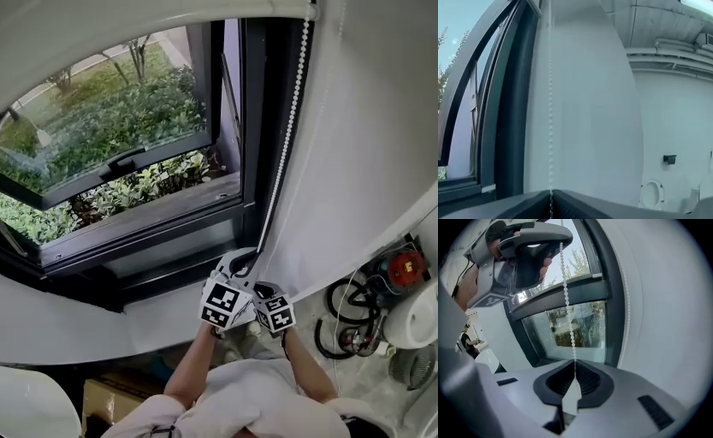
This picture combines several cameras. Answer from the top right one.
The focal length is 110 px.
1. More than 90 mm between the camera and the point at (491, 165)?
Yes
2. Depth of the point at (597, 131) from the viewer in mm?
About 195 mm
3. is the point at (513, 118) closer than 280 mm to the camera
Yes
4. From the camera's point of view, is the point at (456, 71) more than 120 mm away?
Yes
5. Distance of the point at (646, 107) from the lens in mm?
About 1684 mm
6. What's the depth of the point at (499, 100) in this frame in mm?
About 213 mm
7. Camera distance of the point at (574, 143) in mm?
About 195 mm
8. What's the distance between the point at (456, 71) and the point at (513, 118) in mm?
About 279 mm
